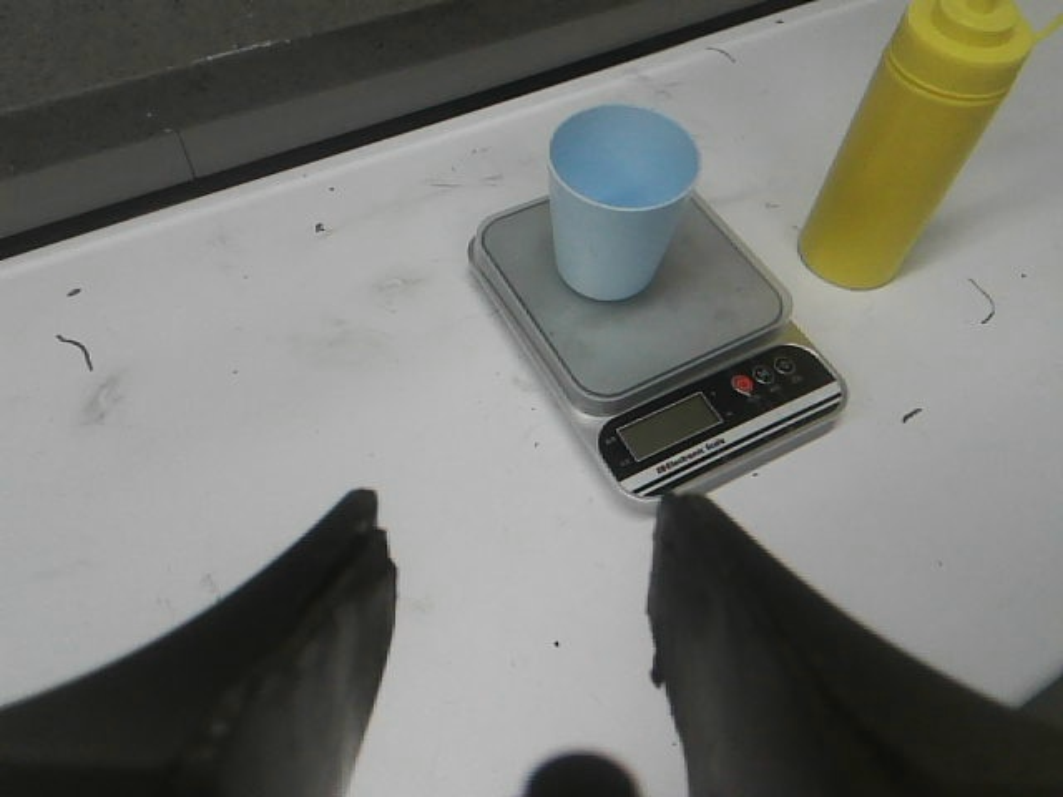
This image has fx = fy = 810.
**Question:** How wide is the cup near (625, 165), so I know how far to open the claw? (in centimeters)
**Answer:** 6.5 cm

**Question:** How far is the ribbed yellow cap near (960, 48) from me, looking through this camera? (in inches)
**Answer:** 15.1 in

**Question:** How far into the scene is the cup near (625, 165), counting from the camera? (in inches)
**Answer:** 17.0 in

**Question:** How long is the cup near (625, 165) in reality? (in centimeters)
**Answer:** 9.9 cm

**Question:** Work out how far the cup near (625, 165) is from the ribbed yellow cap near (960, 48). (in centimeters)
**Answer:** 16.4 cm

